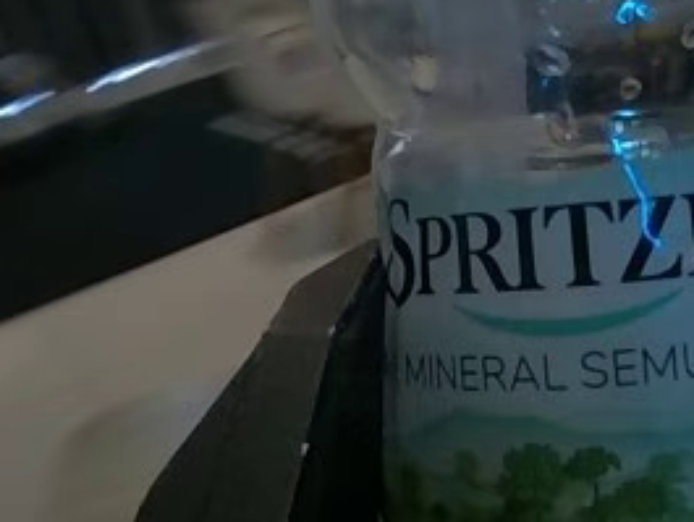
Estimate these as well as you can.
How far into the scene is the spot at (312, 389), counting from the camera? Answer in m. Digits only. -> 0.080
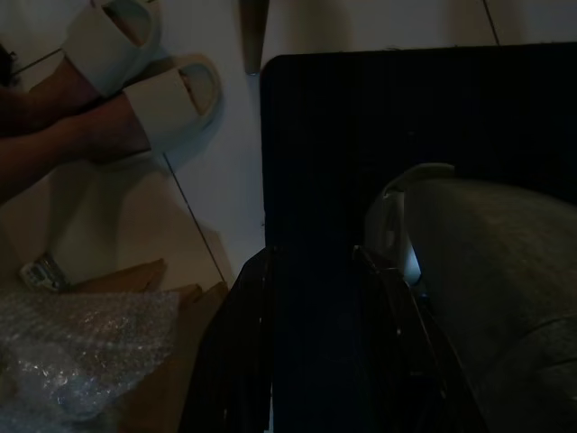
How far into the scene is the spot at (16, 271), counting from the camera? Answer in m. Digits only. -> 0.692
